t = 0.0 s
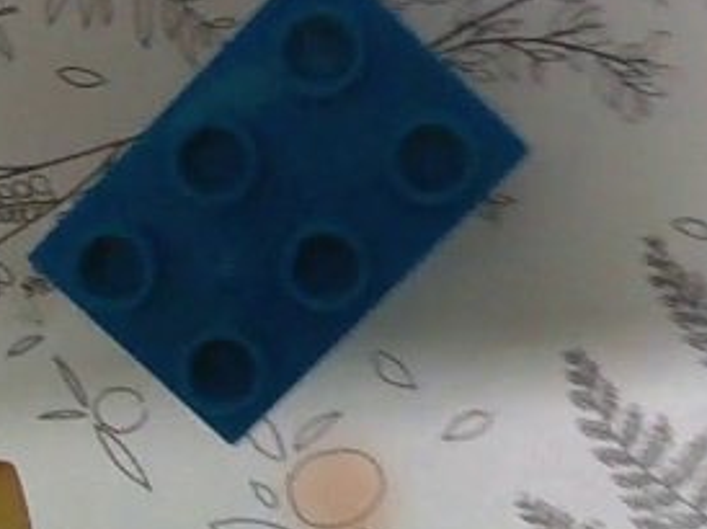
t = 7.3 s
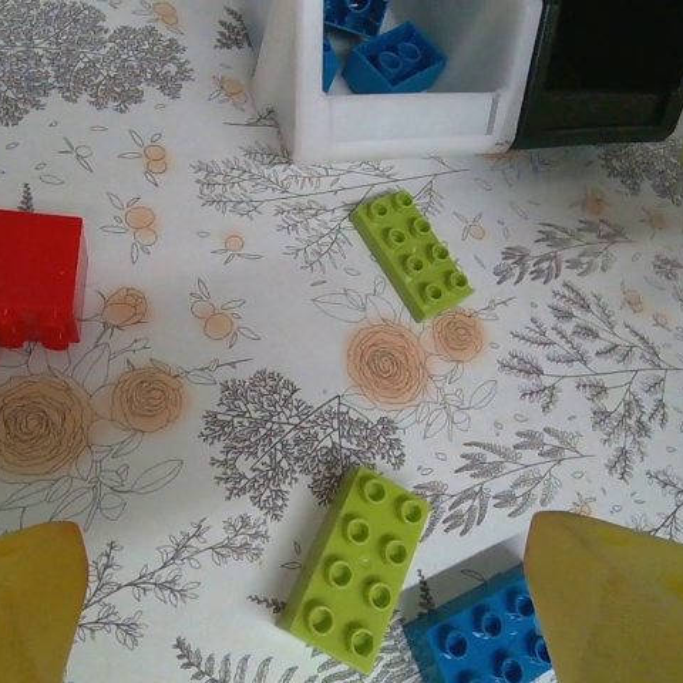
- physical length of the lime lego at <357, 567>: 63 millimeters
